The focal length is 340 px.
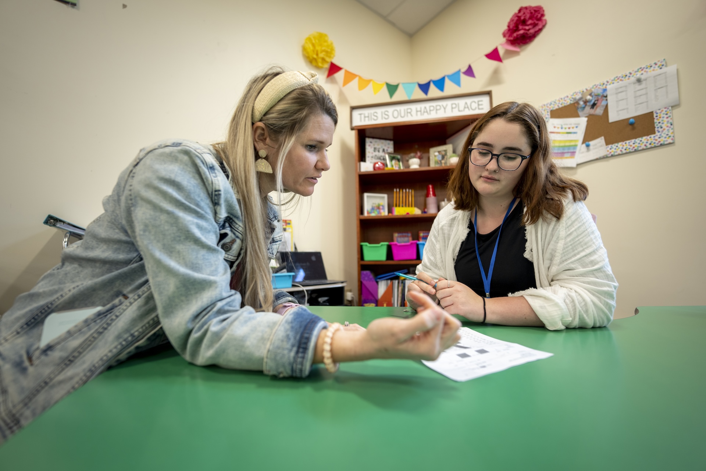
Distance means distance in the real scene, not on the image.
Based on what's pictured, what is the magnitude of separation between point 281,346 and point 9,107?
1935 mm

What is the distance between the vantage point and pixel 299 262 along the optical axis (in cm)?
246

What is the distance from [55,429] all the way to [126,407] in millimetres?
68

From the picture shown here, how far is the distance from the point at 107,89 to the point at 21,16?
1.34ft

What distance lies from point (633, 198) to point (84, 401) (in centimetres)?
249

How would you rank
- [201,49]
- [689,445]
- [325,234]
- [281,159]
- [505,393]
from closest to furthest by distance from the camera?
[689,445] < [505,393] < [281,159] < [201,49] < [325,234]

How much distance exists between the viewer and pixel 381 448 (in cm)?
34

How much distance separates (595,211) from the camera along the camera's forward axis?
2.10 meters

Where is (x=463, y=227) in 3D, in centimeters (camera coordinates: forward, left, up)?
(125, -41, 3)

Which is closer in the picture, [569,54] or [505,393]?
[505,393]

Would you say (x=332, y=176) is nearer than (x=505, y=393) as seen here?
No

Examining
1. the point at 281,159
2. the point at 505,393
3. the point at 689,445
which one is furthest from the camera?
the point at 281,159

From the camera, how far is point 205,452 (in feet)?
1.11

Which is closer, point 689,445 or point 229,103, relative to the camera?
point 689,445

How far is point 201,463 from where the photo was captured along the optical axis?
323mm

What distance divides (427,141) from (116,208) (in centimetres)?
266

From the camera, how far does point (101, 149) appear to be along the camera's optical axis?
178 cm

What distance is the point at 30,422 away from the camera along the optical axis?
0.41 m

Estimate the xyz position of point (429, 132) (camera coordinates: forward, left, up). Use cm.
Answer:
(279, -64, 86)

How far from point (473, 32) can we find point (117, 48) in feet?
8.65

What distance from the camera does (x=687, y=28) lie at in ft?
5.66

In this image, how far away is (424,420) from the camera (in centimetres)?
39

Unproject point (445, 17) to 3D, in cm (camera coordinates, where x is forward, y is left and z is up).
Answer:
(311, -86, 202)
